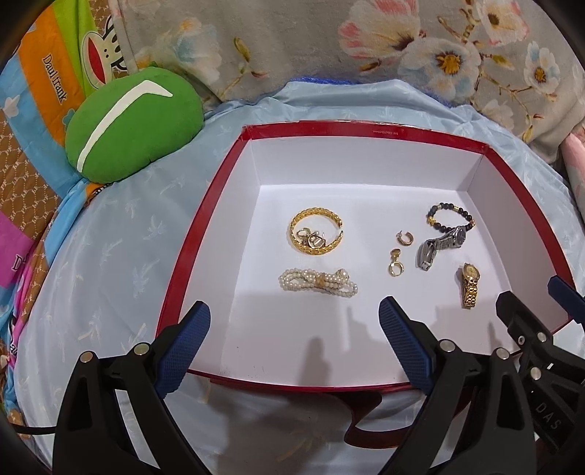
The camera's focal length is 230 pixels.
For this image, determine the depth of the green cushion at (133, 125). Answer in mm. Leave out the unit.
345
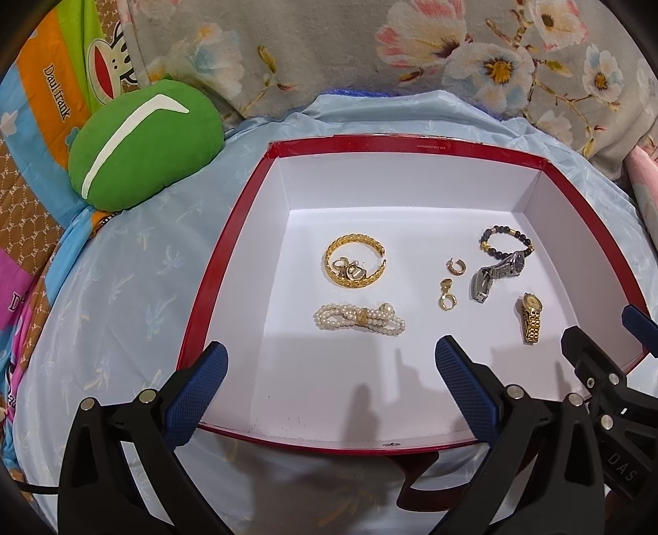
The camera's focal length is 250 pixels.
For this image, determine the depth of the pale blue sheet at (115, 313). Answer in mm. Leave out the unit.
218
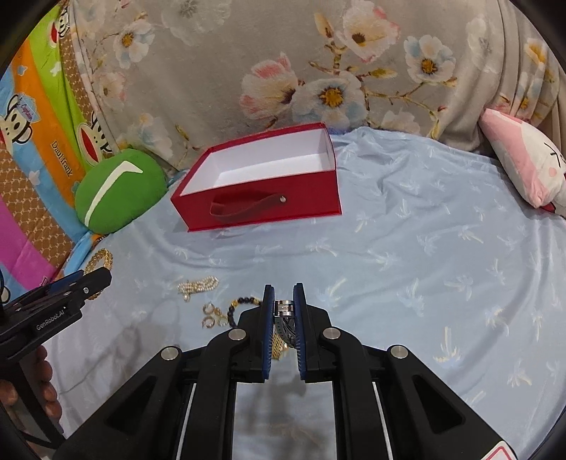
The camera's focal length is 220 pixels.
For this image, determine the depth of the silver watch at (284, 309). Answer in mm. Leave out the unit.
114
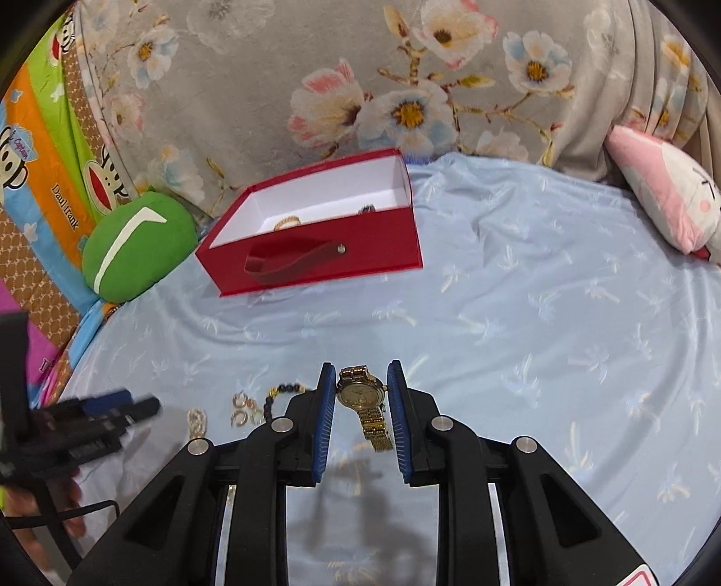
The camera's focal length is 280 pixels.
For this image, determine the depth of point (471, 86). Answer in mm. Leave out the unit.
409
